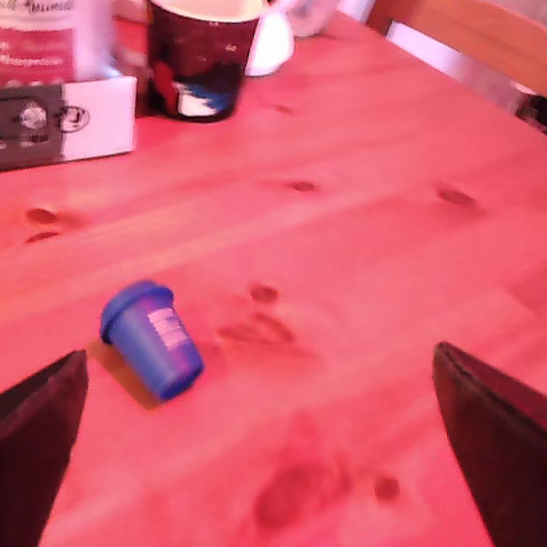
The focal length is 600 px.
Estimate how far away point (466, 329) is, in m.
0.32
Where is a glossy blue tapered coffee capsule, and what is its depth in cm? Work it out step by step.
Position in the image: (141, 322)
Opposite edges: (117, 295), (195, 377)
Size in pixels = √((195 − 117)² + (377 − 295)²) = 113 px
Real size ≈ 4.8 cm
Distance = focal length × real size / size in pixels = 600 × 4.8 / 113 = 25.5 cm
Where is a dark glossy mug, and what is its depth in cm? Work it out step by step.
Position in the image: (203, 15)
Opposite edges: (147, 34), (246, 58)
Size in pixels = √((246 − 147)² + (58 − 34)²) = 102 px
Real size ≈ 6.9 cm
Distance = focal length × real size / size in pixels = 600 × 6.9 / 102 = 40.6 cm
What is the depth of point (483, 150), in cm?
47.9
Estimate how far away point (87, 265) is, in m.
0.31
